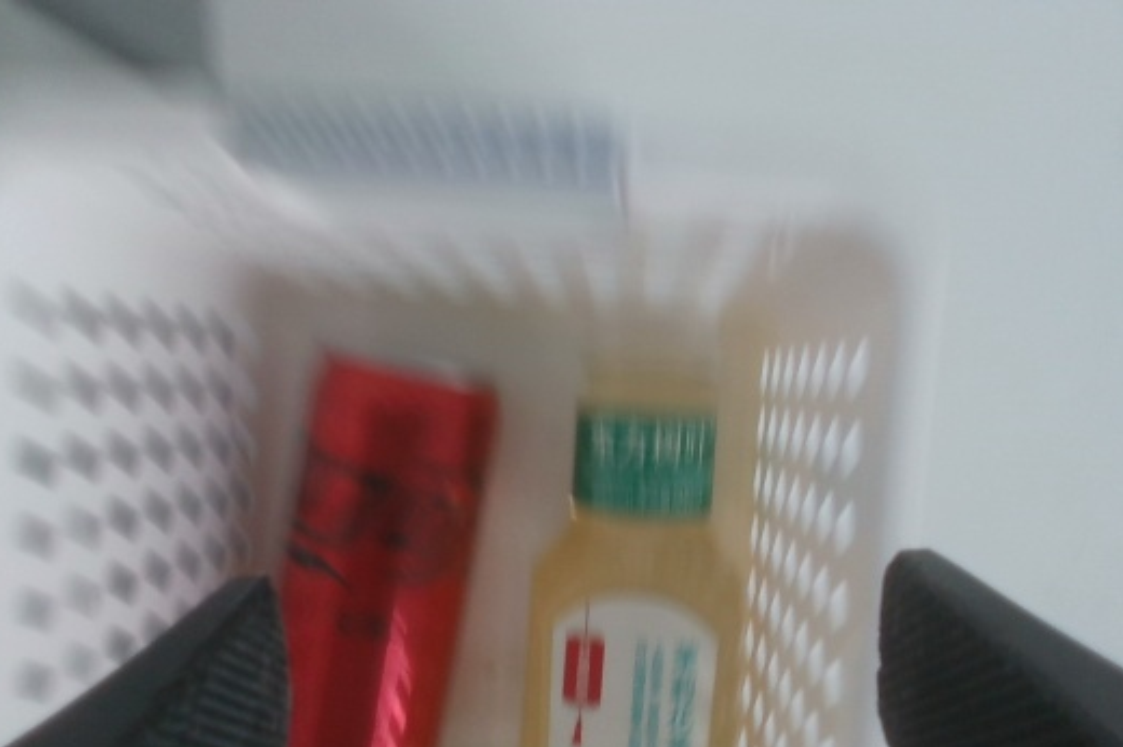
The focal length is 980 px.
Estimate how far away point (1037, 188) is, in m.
0.311
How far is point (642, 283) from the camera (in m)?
0.279
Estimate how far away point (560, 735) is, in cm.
24.9
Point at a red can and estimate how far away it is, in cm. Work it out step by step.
Location: (376, 564)
Edge pixels: (285, 560), (462, 592)
Size in the image = sqrt((462 - 285)^2 + (592 - 560)^2) = 180 px
Real size: about 5.0 cm
Distance = focal length * real size / size in the image = 980 * 5.0 / 180 = 27.2 cm
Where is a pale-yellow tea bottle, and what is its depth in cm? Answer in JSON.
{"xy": [638, 616], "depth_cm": 24.8}
